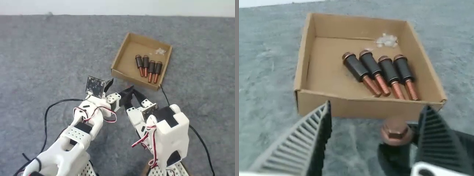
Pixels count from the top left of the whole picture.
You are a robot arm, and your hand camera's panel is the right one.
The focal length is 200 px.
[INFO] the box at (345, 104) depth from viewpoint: 7.9 in
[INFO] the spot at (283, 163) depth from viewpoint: 3.2 in
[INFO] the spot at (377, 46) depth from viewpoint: 12.3 in
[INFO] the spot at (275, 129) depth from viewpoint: 8.0 in
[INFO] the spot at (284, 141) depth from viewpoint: 3.6 in
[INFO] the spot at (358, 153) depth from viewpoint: 7.7 in
